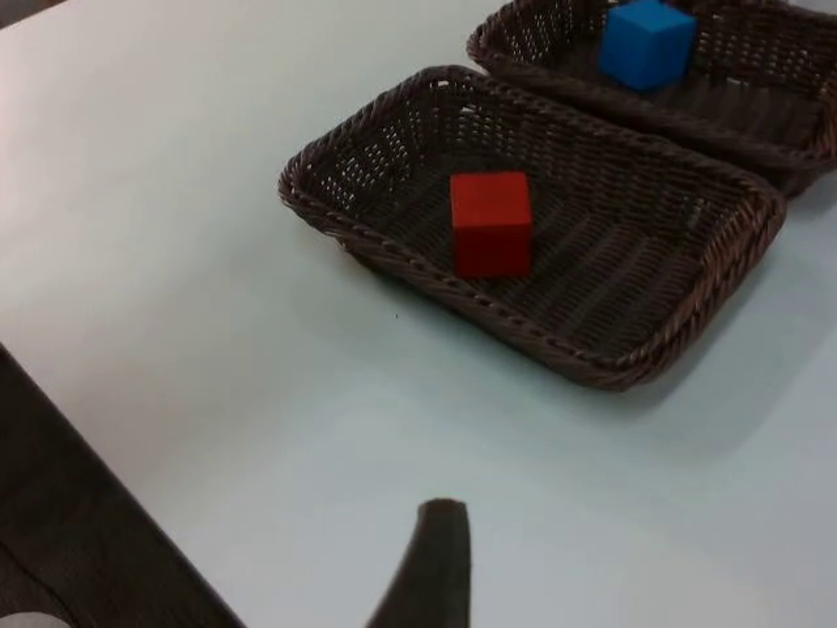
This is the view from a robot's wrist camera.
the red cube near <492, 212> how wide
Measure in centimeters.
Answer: Best guess: 4.8 centimeters.
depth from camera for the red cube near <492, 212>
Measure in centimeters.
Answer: Its depth is about 50.0 centimeters.
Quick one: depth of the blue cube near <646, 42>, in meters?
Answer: Maybe 0.618 meters.
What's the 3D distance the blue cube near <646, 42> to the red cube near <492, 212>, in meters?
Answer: Just about 0.229 meters.
